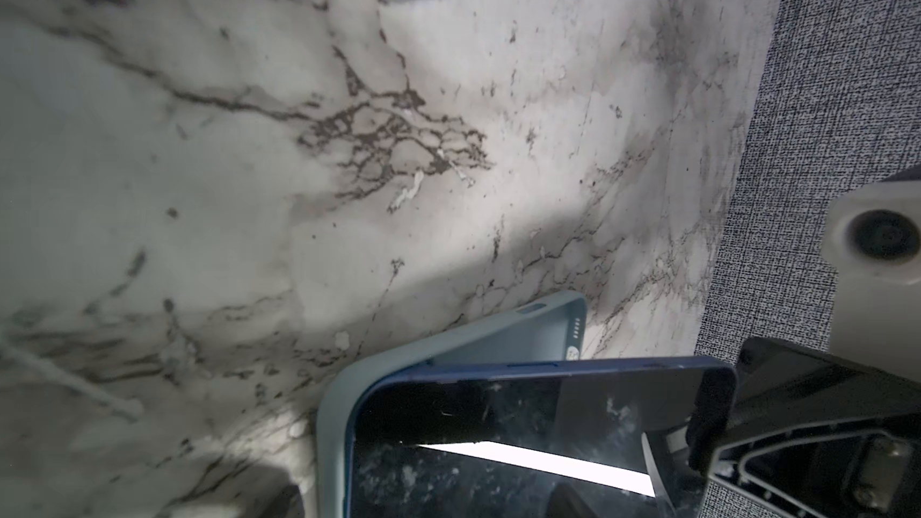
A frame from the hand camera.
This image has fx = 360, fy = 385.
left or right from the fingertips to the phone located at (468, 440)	right
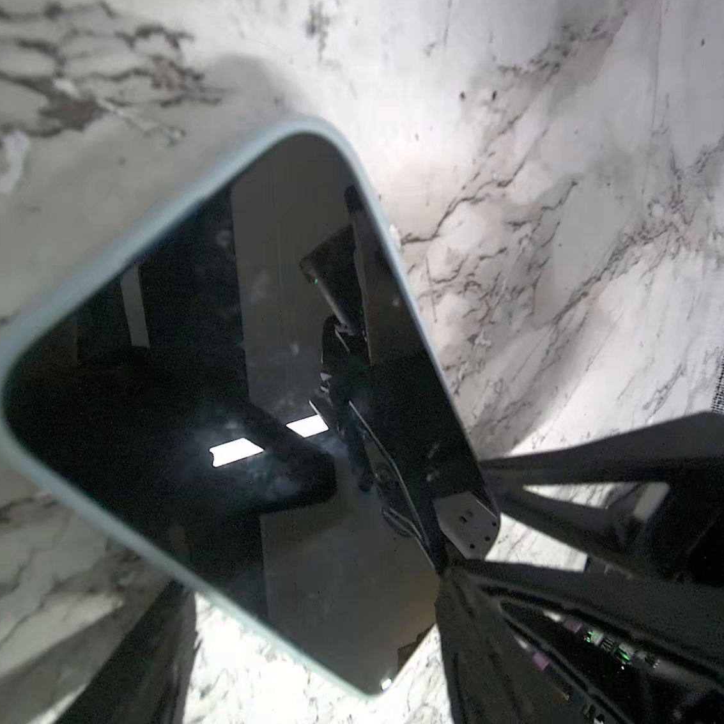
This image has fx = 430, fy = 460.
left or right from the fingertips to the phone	left
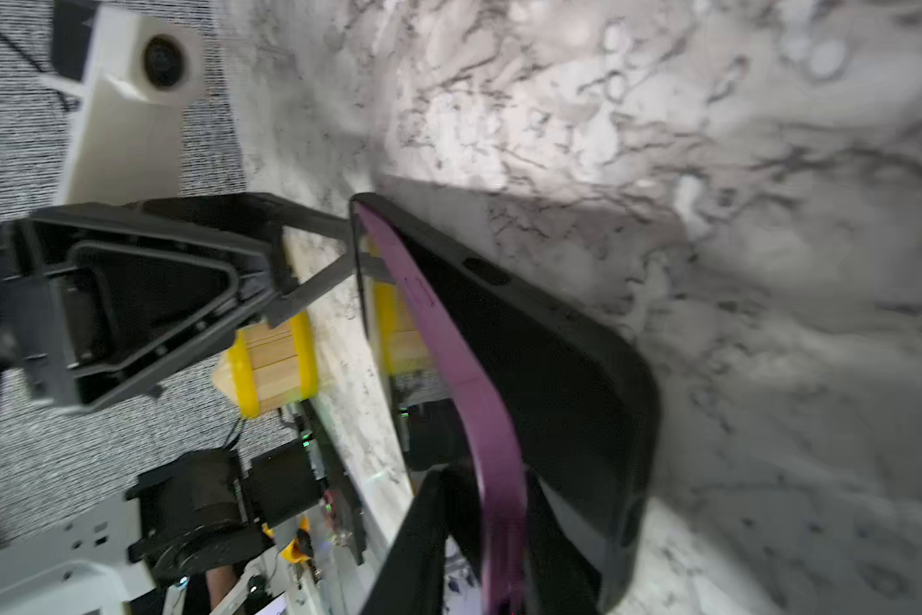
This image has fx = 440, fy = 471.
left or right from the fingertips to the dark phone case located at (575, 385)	right
